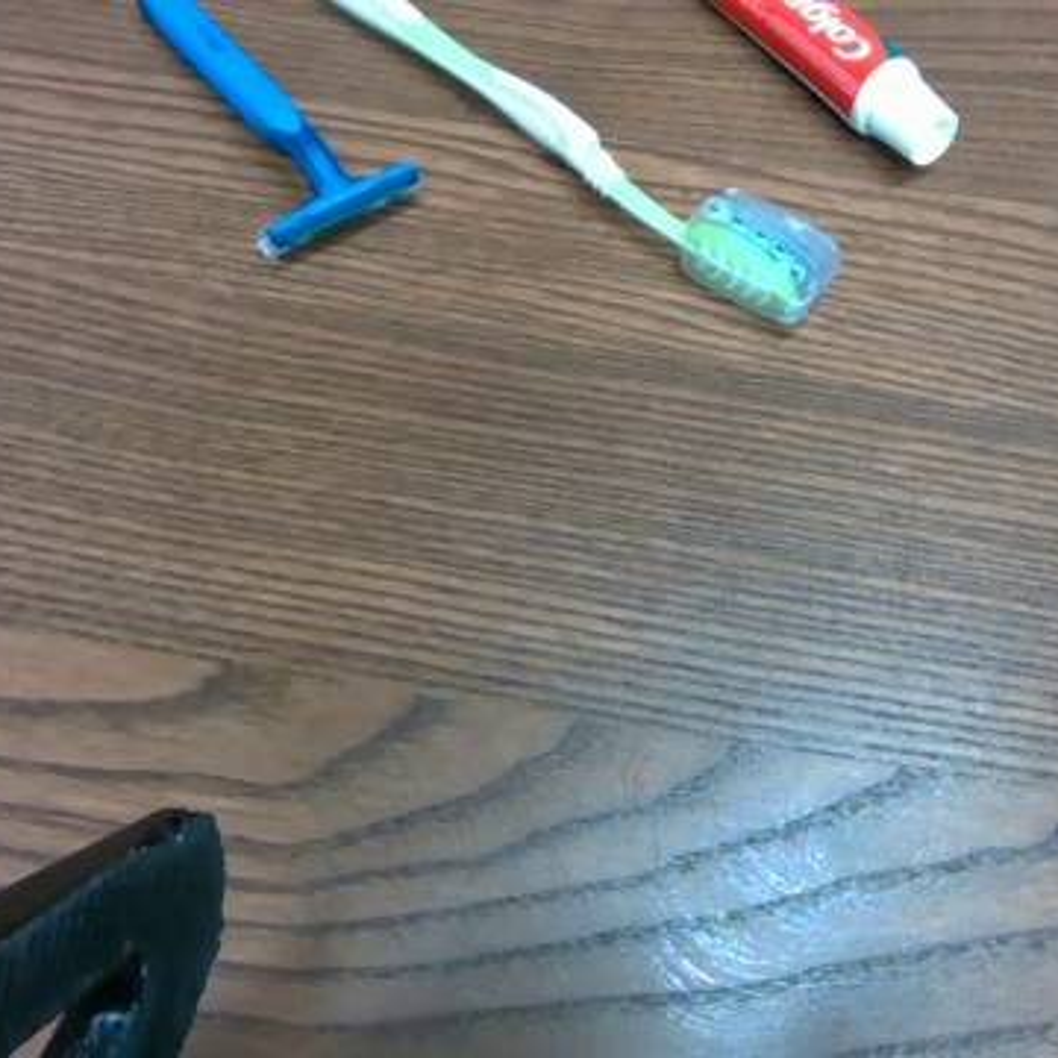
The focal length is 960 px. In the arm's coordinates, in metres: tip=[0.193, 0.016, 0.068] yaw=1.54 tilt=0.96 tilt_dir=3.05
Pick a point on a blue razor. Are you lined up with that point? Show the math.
Blue razor: at (351, 195)
Where the gripper would land if it went straight down: (618, 948)
Gap right in the image ≈ -0.072 m
Gap up in the image ≈ 0.165 m
Image right, in the arm's axes = (cos(yaw), sin(yaw)) = (cos(1.54), sin(1.54)) = (0.031, 1.000)
Image up, in the arm's axes = (-sin(yaw), cos(yaw)) = (-1.000, 0.031)
Move = gap right × image right + gap up × image up = -0.072 × (0.031, 1.000) + 0.165 × (-1.000, 0.031) = (-0.167, -0.067) m
Target = tip + move = (0.193, 0.016) + (-0.167, -0.067) = (0.026, -0.051) m
Length of the move = √((-0.167)² + (-0.067)²) = 0.180 m
Lined up (within 0.02 m)? 0.180 ≥ 0.02, so no
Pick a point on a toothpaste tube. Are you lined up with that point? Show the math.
Toothpaste tube: at (880, 98)
Where the gripper would land if it went straight down: (618, 948)
Gap right in the image ≈ 0.062 m
Gap up in the image ≈ 0.211 m
Image right, in the arm's axes = (cos(yaw), sin(yaw)) = (cos(1.54), sin(1.54)) = (0.031, 1.000)
Image up, in the arm's axes = (-sin(yaw), cos(yaw)) = (-1.000, 0.031)
Move = gap right × image right + gap up × image up = 0.062 × (0.031, 1.000) + 0.211 × (-1.000, 0.031) = (-0.209, 0.069) m
Target = tip + move = (0.193, 0.016) + (-0.209, 0.069) = (-0.016, 0.085) m
Length of the move = √((-0.209)² + 0.069²) = 0.220 m
Lined up (within 0.02 m)? 0.220 ≥ 0.02, so no
